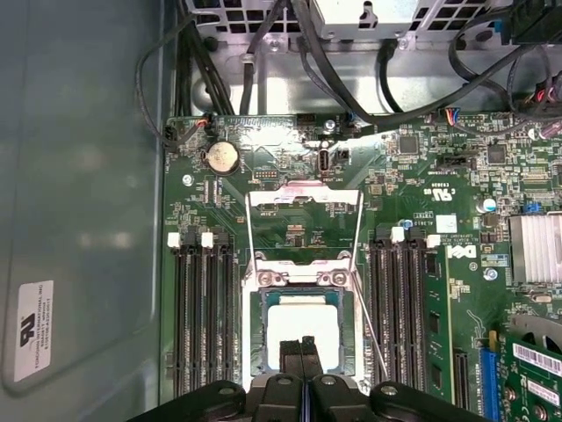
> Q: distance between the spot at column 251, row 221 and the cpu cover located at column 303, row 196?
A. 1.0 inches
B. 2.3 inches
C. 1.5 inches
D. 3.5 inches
C
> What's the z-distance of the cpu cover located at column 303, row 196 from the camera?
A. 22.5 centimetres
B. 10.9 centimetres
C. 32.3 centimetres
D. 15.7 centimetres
A
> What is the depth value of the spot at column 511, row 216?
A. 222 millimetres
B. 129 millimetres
A
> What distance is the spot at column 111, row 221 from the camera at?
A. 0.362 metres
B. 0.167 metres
B
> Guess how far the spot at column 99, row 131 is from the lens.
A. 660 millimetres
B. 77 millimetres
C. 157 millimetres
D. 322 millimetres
C
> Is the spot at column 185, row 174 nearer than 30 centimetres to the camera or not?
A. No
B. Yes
B
